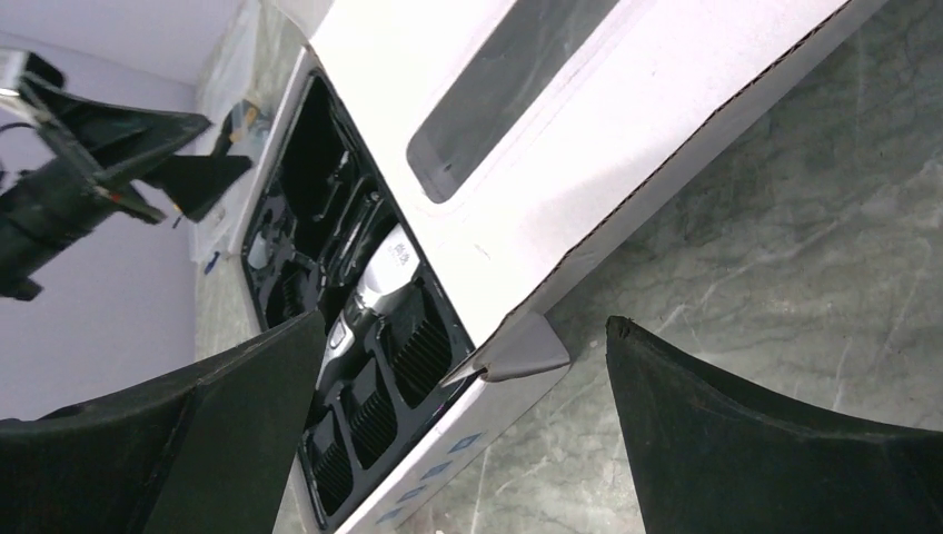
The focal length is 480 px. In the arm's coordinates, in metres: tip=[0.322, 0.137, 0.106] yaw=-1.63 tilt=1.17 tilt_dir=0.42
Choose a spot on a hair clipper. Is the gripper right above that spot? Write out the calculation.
Hair clipper: at (378, 273)
Where the gripper would land: (629, 319)
Gap right in the image ≈ -0.130 m
Gap up in the image ≈ 0.024 m
Image right, in the arm's axes = (cos(yaw), sin(yaw)) = (cos(-1.63), sin(-1.63)) = (-0.059, -0.998)
Image up, in the arm's axes = (-sin(yaw), cos(yaw)) = (0.998, -0.059)
Move = gap right · image right + gap up · image up = -0.130 · (-0.059, -0.998) + 0.024 · (0.998, -0.059) = (0.032, 0.128) m
Goal = tip + move = (0.322, 0.137) + (0.032, 0.128) = (0.354, 0.265) m
Length of the move = √(0.032² + 0.128²) = 0.132 m
Lined up (within 0.02 m)? 0.132 ≥ 0.02, so no
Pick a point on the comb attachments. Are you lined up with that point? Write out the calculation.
Comb attachments: at (417, 339)
Where the gripper would land: (629, 319)
Gap right in the image ≈ -0.086 m
Gap up in the image ≈ -0.011 m
Image right, in the arm's axes = (cos(yaw), sin(yaw)) = (cos(-1.63), sin(-1.63)) = (-0.059, -0.998)
Image up, in the arm's axes = (-sin(yaw), cos(yaw)) = (0.998, -0.059)
Move = gap right · image right + gap up · image up = -0.086 · (-0.059, -0.998) + (-0.011) · (0.998, -0.059) = (-0.006, 0.086) m
Goal = tip + move = (0.322, 0.137) + (-0.006, 0.086) = (0.316, 0.223) m
Length of the move = √((-0.006)² + 0.086²) = 0.086 m
Lined up (within 0.02 m)? 0.086 ≥ 0.02, so no
